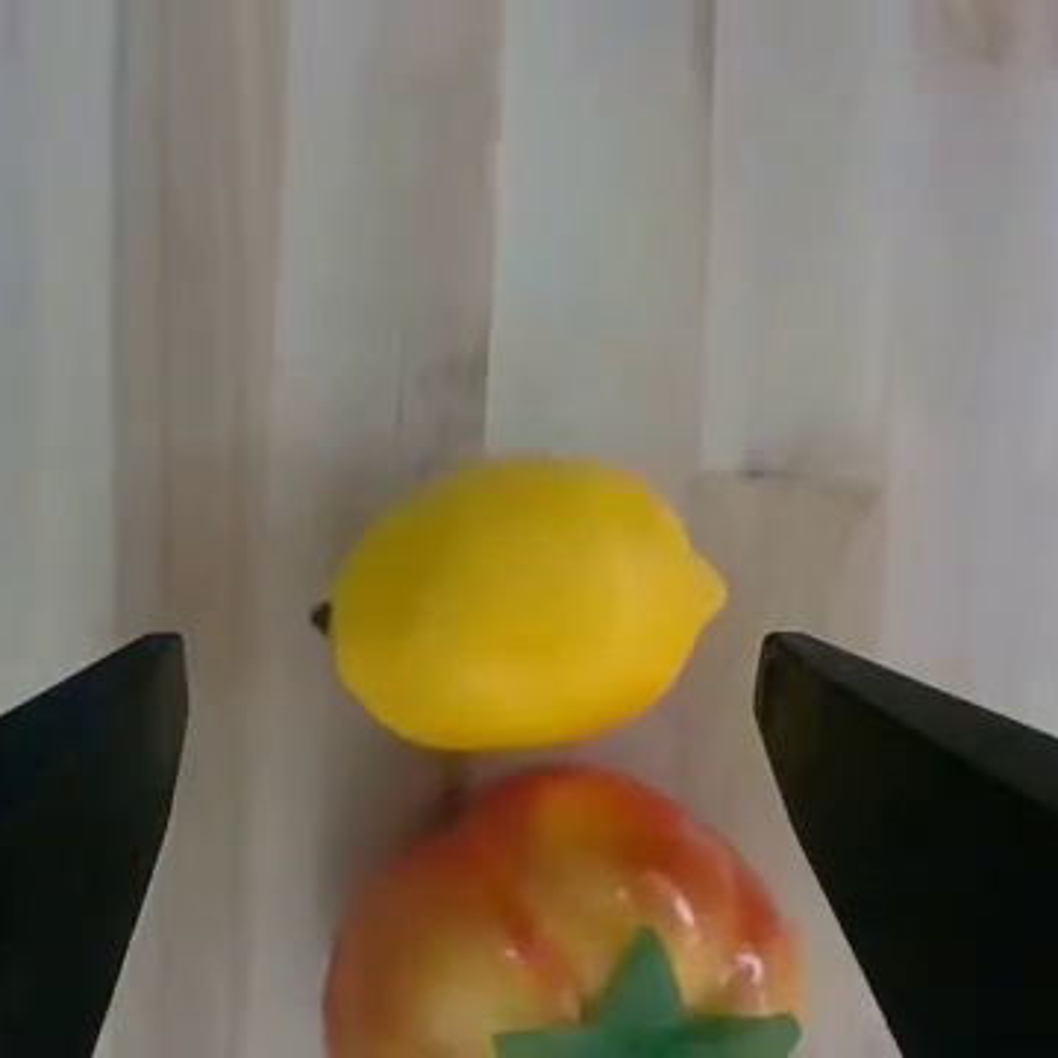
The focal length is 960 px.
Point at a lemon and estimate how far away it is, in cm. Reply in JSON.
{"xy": [518, 603], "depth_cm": 15.1}
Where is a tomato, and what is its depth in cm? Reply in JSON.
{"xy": [568, 915], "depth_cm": 14.3}
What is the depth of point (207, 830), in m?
0.192
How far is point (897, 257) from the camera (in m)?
0.207
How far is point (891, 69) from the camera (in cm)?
20.6
